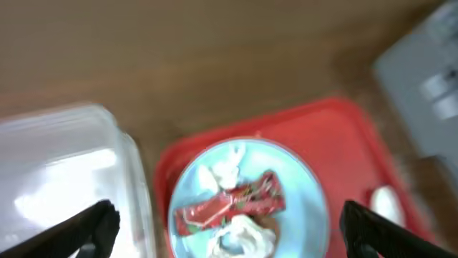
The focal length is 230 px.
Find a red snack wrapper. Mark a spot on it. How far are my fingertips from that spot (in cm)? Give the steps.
Where the fingertips would meet: pixel (227, 212), depth ≈ 9.5 cm
Red snack wrapper: pixel (232, 206), depth ≈ 27.5 cm
Ahead = object depth − fingertip depth = 27.5 − 9.5 = 18.0 cm
Right of the fingertips ≈ 0.5 cm
Down from the fingertips ≈ 5.7 cm
Distance = √(ahead² + right² + down²) = √(18.0² + 0.5² + 5.7²) = 18.9 cm
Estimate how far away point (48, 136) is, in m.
0.25
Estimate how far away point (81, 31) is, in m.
0.26
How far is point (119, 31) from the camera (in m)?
0.27
